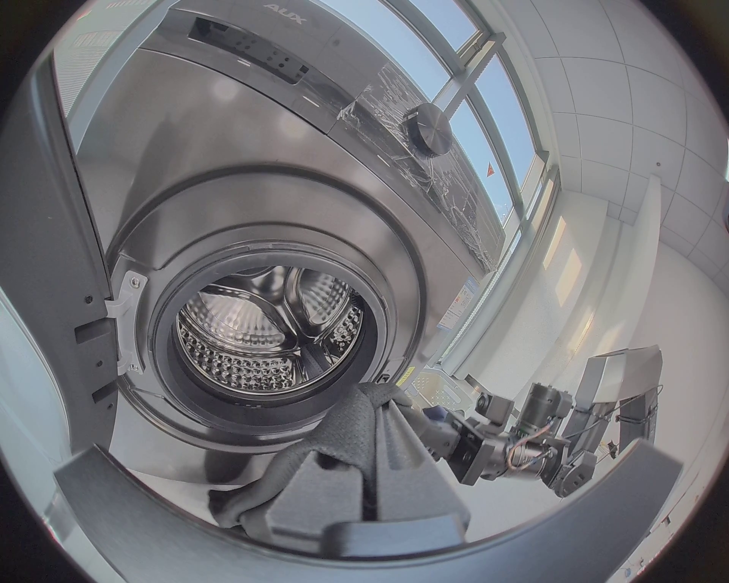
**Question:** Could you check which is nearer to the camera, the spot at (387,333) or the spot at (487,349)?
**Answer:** The spot at (387,333)

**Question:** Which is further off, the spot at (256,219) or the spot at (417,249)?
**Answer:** The spot at (417,249)

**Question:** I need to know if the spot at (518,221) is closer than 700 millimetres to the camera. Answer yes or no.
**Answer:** No

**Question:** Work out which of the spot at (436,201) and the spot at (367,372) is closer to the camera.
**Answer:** The spot at (436,201)

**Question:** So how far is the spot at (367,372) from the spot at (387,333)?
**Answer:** 82 millimetres

